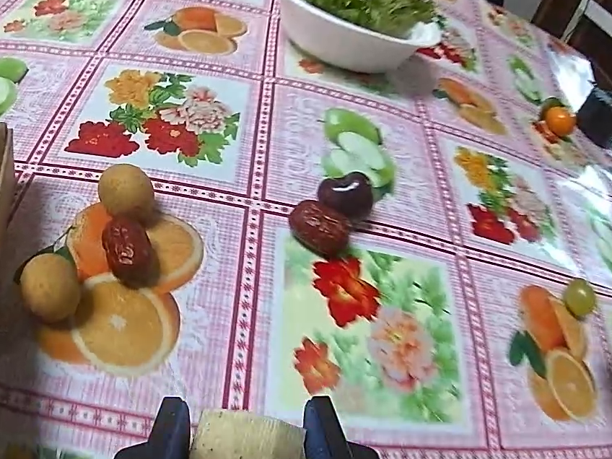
Query: If the pale chunk at (245, 458) were mistakenly moved to exactly where the dark cherry at (348, 194) is, would it shift to the left or right?
A. left
B. right
Result: B
Query: Turn this photo 90° to the right: does the dark cherry at (348, 194) end up below or above the pale chunk at (245, 458)?
A. below
B. above
Result: A
Query: Would the lens need a shorter focus distance for the pale chunk at (245, 458) than for the dark cherry at (348, 194)?
A. no
B. yes
Result: B
Query: With +z pointing forward from the camera, does the pale chunk at (245, 458) have the lesser z coordinate compared with the dark cherry at (348, 194)?
A. no
B. yes
Result: B
